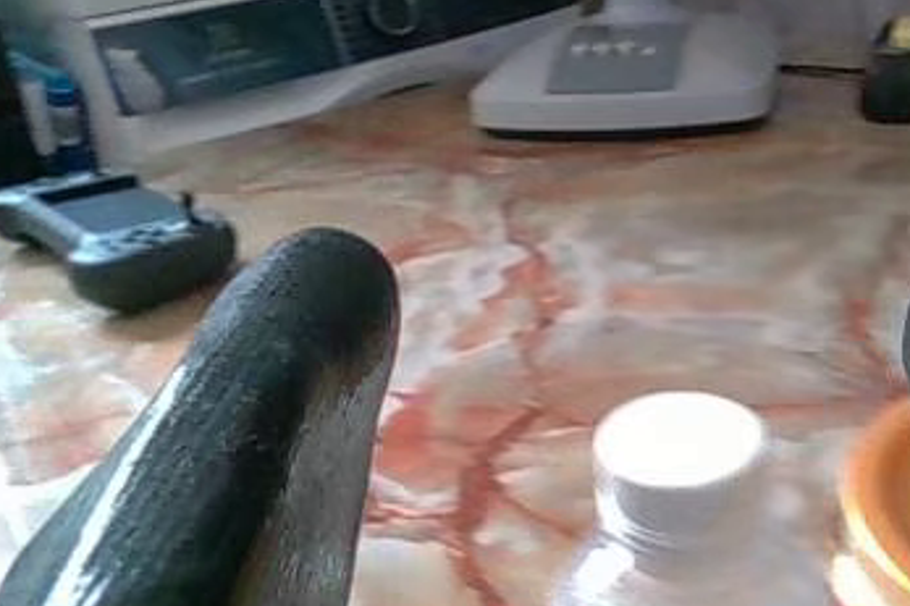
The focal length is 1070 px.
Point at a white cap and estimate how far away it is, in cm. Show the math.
Pixel: (680, 455)
Edge pixels: (599, 469), (753, 469)
Size in pixels = 753 − 599 = 154 px
Physical size ≈ 2.5 cm
Distance = focal length × physical size ÷ size in pixels = 1070 × 2.5 ÷ 154 = 17.4 cm
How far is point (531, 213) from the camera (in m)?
0.637
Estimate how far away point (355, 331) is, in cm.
9.2
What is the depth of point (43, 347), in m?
0.522
